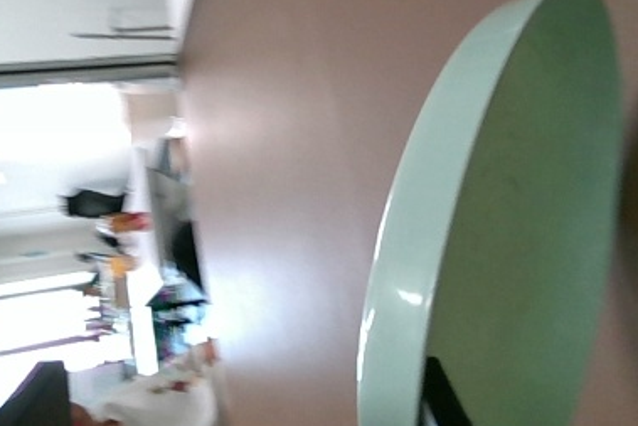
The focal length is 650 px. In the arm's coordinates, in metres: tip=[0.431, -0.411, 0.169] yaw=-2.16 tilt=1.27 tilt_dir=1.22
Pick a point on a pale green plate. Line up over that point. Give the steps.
Pale green plate: at (495, 238)
Where the gripper would land: (455, 329)
Offset right in the image ≈ -0.010 m (measured in the arm's xy plane; from this camera angle, the point appears right of the landing spot)
Offset up in the image ≈ 0.021 m
Image right, in the arm's axes = (cos(yaw), sin(yaw)) = (cos(-2.16), sin(-2.16)) = (-0.556, -0.831)
Image up, in the arm's axes = (-sin(yaw), cos(yaw)) = (0.831, -0.556)
Move = offset right * image right + offset up * image up = -0.010 * (-0.556, -0.831) + 0.021 * (0.831, -0.556) = (0.023, -0.003) m
New position = tip + move = (0.431, -0.411) + (0.023, -0.003) = (0.454, -0.414) m
Distance to move = sqrt(0.023^2 + (-0.003)^2) = 0.023 m
Already lined up (within 0.02 m)? 0.023 >= 0.02, so no
